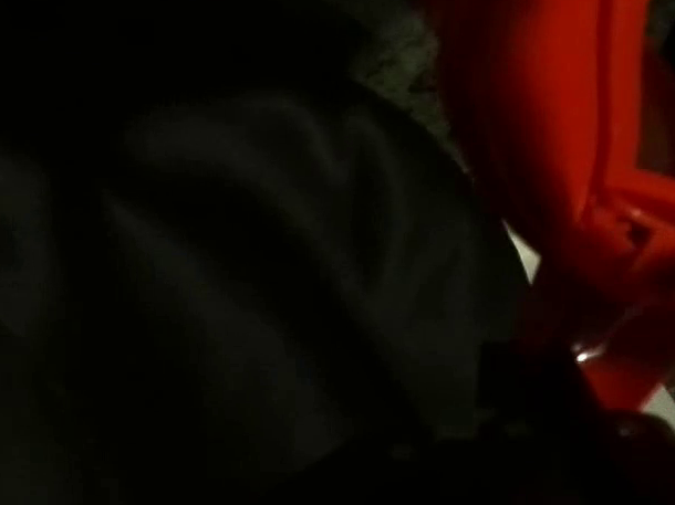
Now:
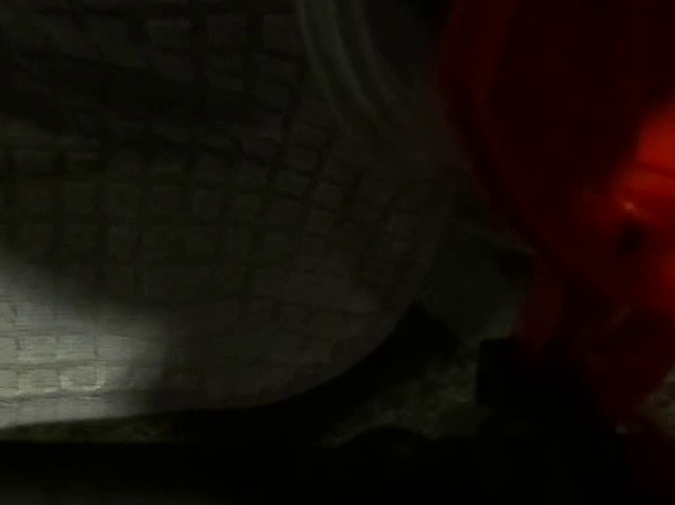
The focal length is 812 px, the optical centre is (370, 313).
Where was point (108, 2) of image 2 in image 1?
out of view
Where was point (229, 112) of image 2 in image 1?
out of view
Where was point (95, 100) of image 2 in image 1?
out of view
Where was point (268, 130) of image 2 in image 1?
out of view
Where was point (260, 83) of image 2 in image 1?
out of view
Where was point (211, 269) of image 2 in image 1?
out of view
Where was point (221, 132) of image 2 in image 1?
out of view
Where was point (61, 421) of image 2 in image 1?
out of view
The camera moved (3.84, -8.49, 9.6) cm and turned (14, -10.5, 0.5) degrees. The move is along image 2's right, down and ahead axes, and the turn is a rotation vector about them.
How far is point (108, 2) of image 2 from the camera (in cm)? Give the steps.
Same point in image 1: out of view, so can't triangulate
Depth ≈ 15.4 cm
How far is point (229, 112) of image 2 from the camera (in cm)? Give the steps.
Same point in image 1: out of view, so can't triangulate
Depth ≈ 20.0 cm
